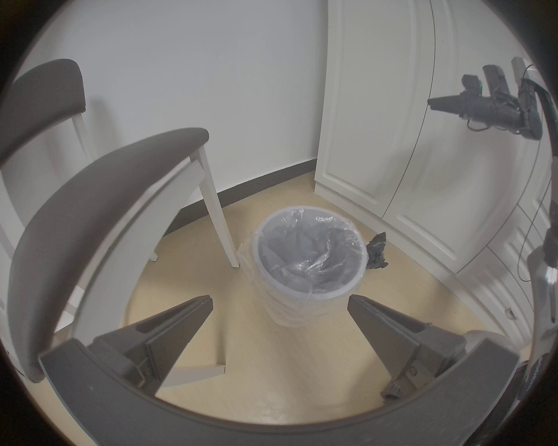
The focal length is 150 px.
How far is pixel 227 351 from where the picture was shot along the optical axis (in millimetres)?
317

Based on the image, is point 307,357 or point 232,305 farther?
point 232,305

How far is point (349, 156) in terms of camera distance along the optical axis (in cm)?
56.3

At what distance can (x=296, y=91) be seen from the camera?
61.7 cm

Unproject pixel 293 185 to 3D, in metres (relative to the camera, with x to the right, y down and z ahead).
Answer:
(0.092, -0.245, 0.917)

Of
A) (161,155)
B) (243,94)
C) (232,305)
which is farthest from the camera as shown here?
(243,94)

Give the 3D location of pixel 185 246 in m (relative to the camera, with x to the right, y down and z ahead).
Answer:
(-0.397, 0.094, 0.574)

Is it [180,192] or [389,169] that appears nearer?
[180,192]

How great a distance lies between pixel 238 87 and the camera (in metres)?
0.46

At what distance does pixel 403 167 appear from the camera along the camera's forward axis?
409mm

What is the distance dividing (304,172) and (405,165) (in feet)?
2.24

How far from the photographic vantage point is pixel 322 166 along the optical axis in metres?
0.70

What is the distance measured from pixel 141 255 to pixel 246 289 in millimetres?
384

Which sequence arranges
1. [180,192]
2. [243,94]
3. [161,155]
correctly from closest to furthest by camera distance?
[161,155] < [180,192] < [243,94]

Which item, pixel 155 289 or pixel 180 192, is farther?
pixel 155 289

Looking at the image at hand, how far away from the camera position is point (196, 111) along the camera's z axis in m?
0.43

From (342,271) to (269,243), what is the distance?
16.8cm

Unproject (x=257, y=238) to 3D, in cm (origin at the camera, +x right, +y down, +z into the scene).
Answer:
(-4.3, 2.8, 29.4)

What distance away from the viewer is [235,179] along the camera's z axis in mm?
722

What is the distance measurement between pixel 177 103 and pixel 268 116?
1.332 ft

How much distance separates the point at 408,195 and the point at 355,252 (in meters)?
0.39

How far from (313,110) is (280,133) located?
27.5 centimetres

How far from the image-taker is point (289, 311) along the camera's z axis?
243 millimetres
